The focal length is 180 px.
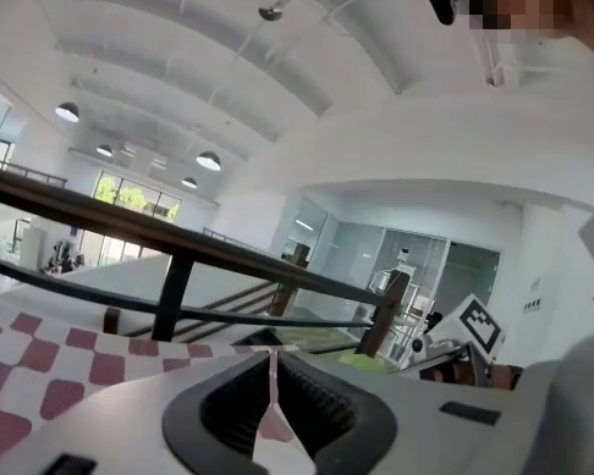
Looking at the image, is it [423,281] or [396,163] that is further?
[423,281]

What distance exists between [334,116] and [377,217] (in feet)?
7.342

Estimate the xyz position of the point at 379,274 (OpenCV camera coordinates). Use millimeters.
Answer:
(1810, 763, 3843)

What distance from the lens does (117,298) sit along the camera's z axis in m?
0.341

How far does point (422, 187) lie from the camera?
189.1 centimetres

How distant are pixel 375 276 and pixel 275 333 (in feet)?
8.341

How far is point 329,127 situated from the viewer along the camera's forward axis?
3.139 metres

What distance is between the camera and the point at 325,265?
491.0 centimetres

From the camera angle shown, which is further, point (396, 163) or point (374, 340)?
point (396, 163)

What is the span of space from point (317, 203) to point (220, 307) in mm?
3492

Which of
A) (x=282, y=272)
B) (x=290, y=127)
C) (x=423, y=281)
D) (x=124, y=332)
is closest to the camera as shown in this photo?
(x=282, y=272)

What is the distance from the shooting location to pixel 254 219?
4467 mm

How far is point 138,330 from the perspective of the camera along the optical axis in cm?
135.3

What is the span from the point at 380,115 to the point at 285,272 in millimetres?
2822

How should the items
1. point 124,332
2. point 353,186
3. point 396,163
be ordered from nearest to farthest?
point 124,332 < point 396,163 < point 353,186

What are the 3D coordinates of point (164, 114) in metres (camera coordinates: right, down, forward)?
(-3.608, -3.673, 4.076)

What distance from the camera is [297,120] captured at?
12.520 feet

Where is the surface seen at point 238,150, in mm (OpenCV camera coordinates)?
(-1815, -2859, 5632)

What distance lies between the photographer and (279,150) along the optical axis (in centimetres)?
428.8

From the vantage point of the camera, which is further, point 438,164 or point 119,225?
point 438,164

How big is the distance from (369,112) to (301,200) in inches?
82.70

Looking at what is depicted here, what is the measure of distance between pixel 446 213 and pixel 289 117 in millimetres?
3538

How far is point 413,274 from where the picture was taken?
132.40 inches
